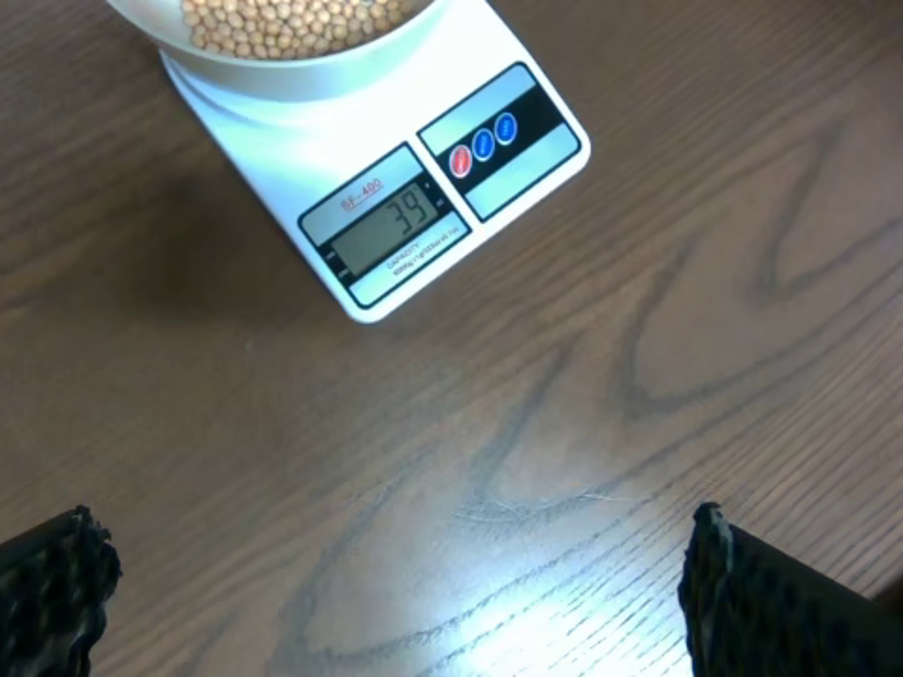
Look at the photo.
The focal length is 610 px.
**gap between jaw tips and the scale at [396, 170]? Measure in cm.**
Roughly 23.4 centimetres.

